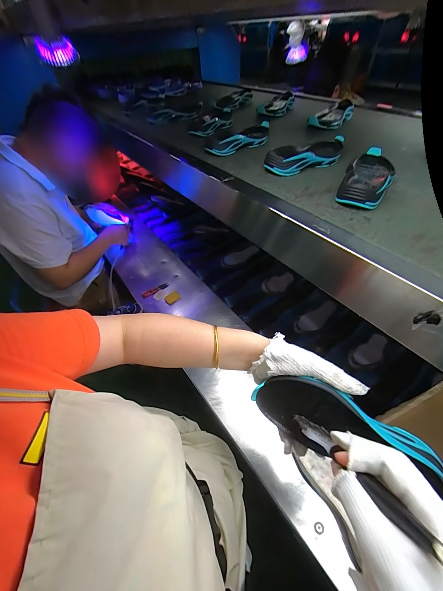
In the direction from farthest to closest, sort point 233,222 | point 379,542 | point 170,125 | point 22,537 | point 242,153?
point 170,125 > point 242,153 > point 233,222 > point 379,542 > point 22,537

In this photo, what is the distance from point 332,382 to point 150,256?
0.899 m

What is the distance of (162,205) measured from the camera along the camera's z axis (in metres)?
1.370

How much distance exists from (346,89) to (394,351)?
1499 mm

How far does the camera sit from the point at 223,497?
0.325m

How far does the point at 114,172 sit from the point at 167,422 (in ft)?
4.510

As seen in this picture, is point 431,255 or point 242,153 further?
point 242,153

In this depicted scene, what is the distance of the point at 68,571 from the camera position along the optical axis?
0.124 m

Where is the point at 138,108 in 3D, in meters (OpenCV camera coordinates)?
(-0.343, -0.776, 0.974)

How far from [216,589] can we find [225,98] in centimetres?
130.2

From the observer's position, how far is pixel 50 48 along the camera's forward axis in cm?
52.8

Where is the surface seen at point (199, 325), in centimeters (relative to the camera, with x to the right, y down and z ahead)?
(-3.1, 4.3, 33.6)

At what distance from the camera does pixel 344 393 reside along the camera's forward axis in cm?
27.4

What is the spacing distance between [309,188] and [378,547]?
0.505m

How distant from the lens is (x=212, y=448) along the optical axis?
0.396 m

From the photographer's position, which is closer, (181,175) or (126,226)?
(181,175)

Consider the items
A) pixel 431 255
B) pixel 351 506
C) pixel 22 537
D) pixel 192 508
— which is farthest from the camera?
pixel 431 255

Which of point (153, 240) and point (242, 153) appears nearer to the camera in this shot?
point (242, 153)

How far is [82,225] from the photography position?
0.975m

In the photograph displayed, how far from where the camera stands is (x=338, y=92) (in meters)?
1.308

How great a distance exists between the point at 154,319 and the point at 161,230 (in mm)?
995

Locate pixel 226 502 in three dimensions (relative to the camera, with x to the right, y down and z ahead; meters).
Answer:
(0.007, 0.283, 0.321)

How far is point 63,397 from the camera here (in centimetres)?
20.2
